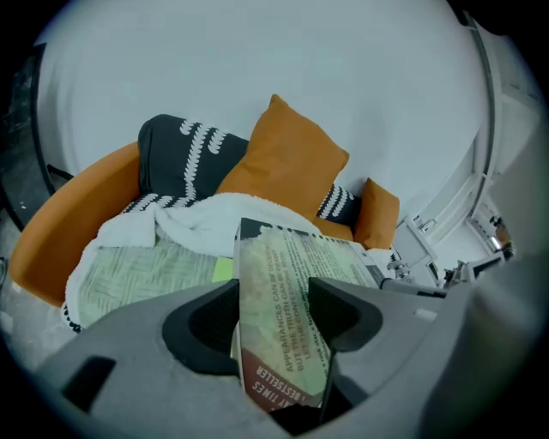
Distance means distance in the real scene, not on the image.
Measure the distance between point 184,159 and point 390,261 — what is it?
131.0 centimetres

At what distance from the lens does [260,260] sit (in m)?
0.101

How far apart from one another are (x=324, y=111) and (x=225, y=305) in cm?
63.6

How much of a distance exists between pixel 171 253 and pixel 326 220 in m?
0.652

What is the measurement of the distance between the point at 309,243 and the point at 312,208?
334 mm

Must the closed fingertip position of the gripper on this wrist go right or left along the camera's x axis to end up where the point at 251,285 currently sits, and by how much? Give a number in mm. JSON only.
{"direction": "left", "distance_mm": 25}

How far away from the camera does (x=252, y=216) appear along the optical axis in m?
0.348

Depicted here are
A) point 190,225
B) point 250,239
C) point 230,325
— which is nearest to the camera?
point 230,325

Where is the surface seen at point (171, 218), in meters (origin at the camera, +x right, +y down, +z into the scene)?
(-0.302, 0.002, 0.319)

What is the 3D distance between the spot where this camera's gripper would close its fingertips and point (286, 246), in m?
0.028

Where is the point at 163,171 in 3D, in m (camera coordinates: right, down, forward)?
(-0.436, -0.183, 0.399)

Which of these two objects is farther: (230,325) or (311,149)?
(311,149)

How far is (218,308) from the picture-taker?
59 mm

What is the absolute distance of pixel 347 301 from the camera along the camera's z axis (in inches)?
2.07

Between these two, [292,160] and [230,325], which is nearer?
[230,325]

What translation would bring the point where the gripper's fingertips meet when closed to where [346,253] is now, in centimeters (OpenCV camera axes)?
(7.3, -1.3, 2.4)

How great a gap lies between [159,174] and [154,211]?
0.228 meters

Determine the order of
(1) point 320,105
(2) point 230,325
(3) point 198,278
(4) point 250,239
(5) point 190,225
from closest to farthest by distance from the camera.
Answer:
(2) point 230,325, (4) point 250,239, (3) point 198,278, (5) point 190,225, (1) point 320,105

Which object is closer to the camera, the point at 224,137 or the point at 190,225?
the point at 190,225

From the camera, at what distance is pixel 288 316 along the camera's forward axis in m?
0.084

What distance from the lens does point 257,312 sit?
0.261 feet

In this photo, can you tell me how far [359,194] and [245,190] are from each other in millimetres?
702

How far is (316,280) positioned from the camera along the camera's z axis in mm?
84

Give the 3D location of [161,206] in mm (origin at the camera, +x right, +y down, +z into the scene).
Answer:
(-440, -45, 409)

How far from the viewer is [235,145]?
43.9 centimetres

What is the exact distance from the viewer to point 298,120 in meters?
0.334

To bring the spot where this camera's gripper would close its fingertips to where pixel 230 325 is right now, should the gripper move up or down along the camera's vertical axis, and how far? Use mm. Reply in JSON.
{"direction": "down", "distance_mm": 18}
